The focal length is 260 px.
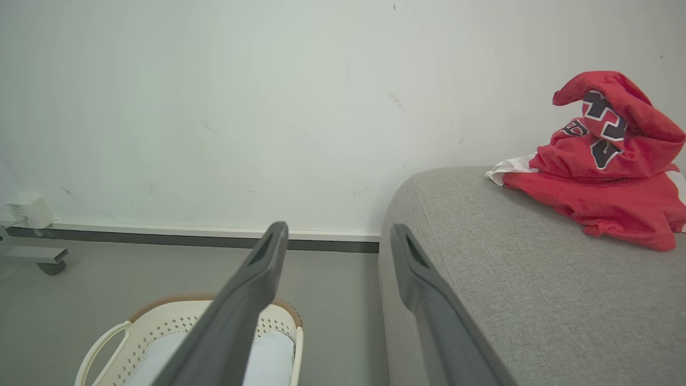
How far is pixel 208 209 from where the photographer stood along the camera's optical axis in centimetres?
73.7

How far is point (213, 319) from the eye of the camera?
2.56 inches

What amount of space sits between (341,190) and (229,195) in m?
0.30

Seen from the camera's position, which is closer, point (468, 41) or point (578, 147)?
point (578, 147)

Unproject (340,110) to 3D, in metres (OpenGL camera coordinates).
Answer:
(-0.003, 0.227, -0.572)

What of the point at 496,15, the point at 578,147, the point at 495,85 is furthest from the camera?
the point at 495,85

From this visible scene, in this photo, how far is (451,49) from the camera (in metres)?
0.50

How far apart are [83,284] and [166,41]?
0.66 meters

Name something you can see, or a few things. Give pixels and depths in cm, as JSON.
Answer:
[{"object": "basket", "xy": [161, 316], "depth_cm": 46.3}, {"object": "seat", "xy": [536, 300], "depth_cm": 22.9}]

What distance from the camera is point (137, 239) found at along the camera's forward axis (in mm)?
802

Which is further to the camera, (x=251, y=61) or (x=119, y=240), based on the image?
(x=119, y=240)

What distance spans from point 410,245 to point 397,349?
305 mm

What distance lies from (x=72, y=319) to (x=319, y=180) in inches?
26.58

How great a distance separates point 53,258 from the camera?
25.26 inches

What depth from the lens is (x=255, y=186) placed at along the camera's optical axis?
688 millimetres

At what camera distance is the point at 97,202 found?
0.74 metres

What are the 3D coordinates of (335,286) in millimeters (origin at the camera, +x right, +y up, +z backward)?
(-18, -192, -687)

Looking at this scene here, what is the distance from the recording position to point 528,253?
272 millimetres
